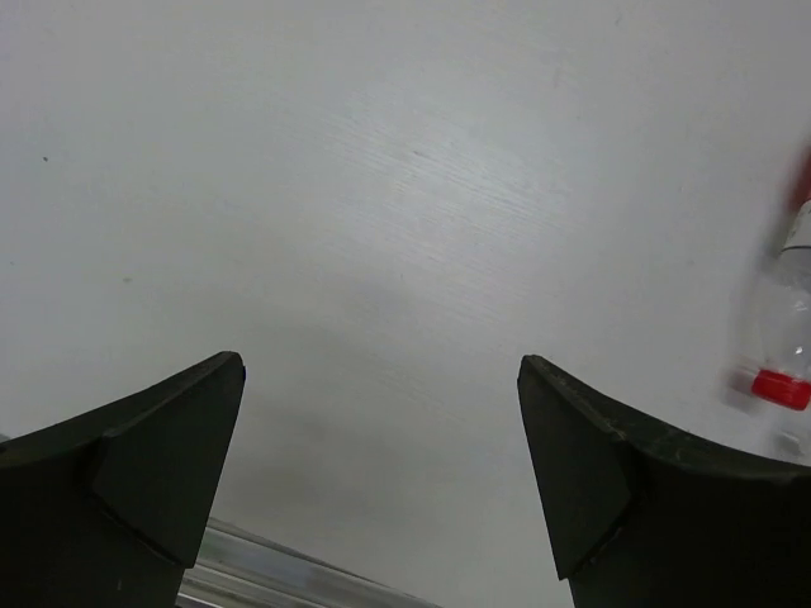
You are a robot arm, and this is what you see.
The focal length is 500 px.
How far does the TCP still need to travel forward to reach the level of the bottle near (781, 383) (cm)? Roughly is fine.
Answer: 9 cm
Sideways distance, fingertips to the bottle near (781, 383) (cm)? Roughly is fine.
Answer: 26 cm right
